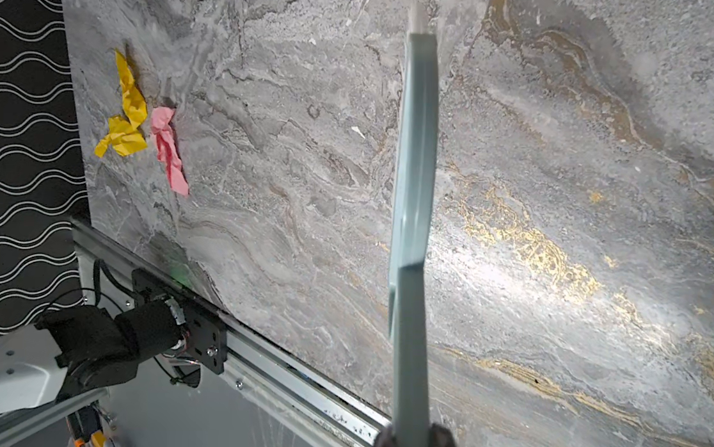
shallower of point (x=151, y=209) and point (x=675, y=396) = point (x=675, y=396)
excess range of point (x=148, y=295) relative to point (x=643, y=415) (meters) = 0.381
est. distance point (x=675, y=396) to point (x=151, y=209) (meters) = 0.597
